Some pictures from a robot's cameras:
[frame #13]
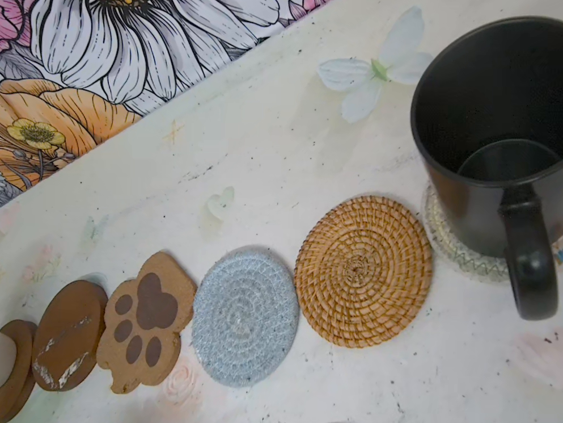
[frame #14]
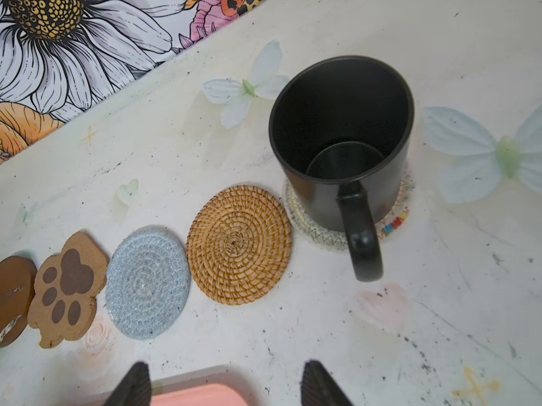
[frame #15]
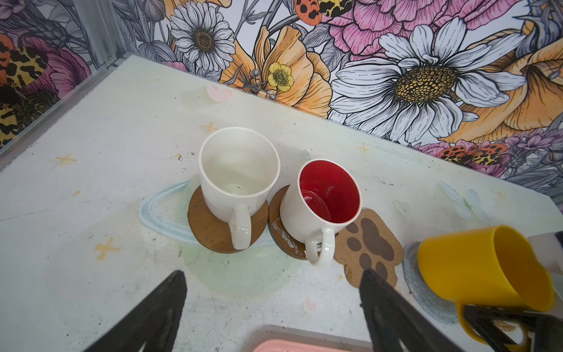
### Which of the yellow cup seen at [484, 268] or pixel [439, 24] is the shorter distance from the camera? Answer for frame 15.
the yellow cup seen at [484, 268]

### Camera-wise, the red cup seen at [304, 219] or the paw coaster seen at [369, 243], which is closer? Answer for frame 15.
the red cup

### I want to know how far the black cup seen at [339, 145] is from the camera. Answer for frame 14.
26.7 cm

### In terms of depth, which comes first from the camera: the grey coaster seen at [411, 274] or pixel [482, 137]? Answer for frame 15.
the grey coaster seen at [411, 274]

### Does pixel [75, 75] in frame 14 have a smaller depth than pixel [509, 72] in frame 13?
no

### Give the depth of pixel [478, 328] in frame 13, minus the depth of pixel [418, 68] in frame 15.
-15.6 cm

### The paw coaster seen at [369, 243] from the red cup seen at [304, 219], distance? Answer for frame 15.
15.1 cm

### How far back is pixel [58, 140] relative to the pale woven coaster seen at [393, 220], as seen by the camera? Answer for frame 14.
18.1 cm

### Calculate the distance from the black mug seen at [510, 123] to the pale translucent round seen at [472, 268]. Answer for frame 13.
8.6 cm

